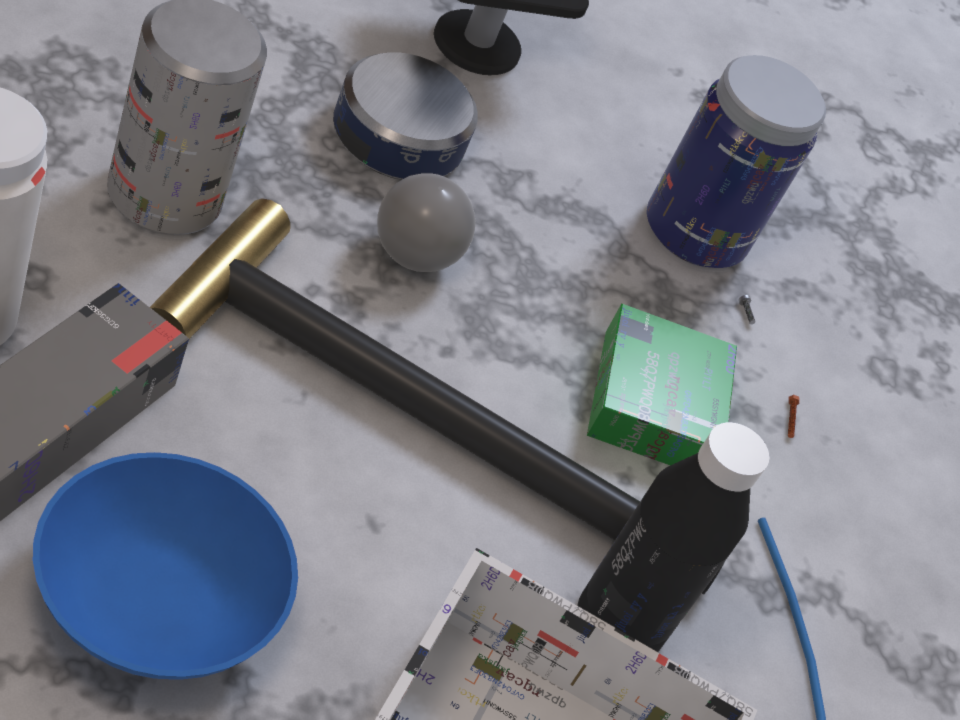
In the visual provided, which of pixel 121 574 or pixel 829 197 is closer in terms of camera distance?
pixel 121 574

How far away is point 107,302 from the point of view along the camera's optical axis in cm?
91.5

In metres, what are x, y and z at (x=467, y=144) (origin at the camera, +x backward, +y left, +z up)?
(-1.108, 0.008, 0.132)

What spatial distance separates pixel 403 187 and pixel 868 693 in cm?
37.6

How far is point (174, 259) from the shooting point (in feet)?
3.291

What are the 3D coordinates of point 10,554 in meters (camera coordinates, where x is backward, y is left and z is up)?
(-0.851, 0.221, -0.091)

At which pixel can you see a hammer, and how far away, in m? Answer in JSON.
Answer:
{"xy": [378, 366], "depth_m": 0.968}

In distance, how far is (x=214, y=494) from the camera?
0.881 meters

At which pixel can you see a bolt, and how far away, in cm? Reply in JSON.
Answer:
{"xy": [792, 415], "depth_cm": 107.0}

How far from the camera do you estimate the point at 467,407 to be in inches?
38.01

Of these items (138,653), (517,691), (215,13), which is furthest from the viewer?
(215,13)

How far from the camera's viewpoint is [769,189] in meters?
1.083

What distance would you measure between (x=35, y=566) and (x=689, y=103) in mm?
614

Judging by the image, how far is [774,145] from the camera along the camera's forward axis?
3.479 ft

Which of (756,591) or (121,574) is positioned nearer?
(121,574)

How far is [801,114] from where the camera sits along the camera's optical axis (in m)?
1.062

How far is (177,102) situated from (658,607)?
14.02 inches

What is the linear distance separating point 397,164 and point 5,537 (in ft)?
1.158

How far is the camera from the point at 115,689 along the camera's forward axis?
2.701 ft
